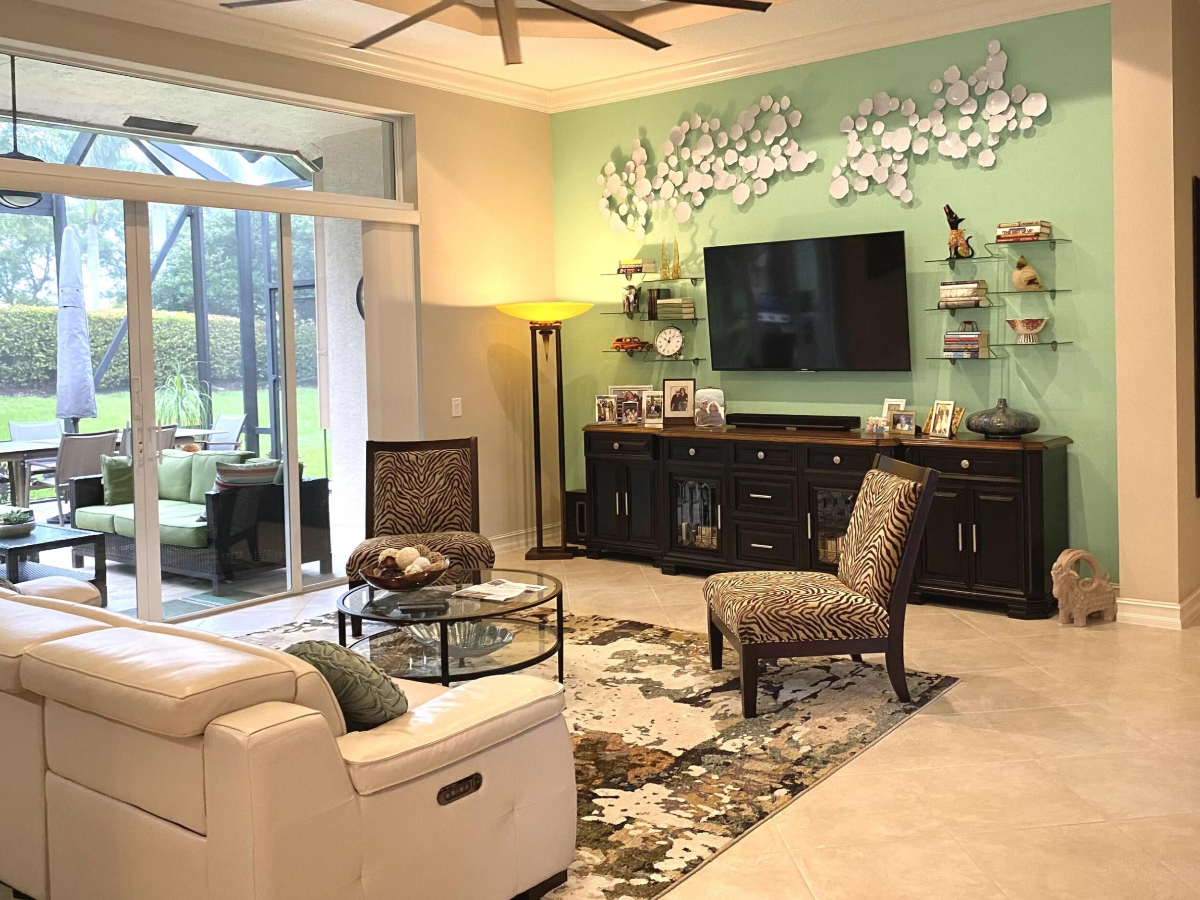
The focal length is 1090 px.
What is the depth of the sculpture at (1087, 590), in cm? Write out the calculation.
Edges: (1082, 549), (1082, 626)
Real span ≈ 39.3 cm
Apparent span = 626 − 549 = 77 px
Distance from the camera = focal length × real span ÷ apparent span = 1090 × 39.3 ÷ 77 = 556.3 cm
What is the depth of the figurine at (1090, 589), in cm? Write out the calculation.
Edges: (1082, 549), (1082, 626)
Real span ≈ 39.4 cm
Apparent span = 626 − 549 = 77 px
Distance from the camera = focal length × real span ÷ apparent span = 1090 × 39.4 ÷ 77 = 557.7 cm
